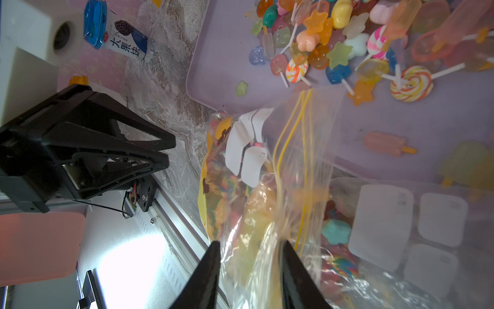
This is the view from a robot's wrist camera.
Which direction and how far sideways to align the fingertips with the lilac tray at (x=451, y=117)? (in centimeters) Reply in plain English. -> To line the gripper up with the lilac tray at (x=451, y=117), it needs to move 15.3 cm to the right.
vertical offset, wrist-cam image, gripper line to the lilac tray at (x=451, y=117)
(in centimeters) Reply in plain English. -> In the gripper frame, the vertical correction needed to align with the lilac tray at (x=451, y=117) is 5.1 cm up.
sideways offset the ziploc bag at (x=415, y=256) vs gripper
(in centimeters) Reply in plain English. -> Lining my fingers up with the ziploc bag at (x=415, y=256) takes a sideways move of 10.4 cm to the right.
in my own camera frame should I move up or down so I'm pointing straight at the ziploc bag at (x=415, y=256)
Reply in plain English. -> For pointing at the ziploc bag at (x=415, y=256), the required shift in the wrist image is down.
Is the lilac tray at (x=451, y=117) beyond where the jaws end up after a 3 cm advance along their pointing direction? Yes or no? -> Yes.
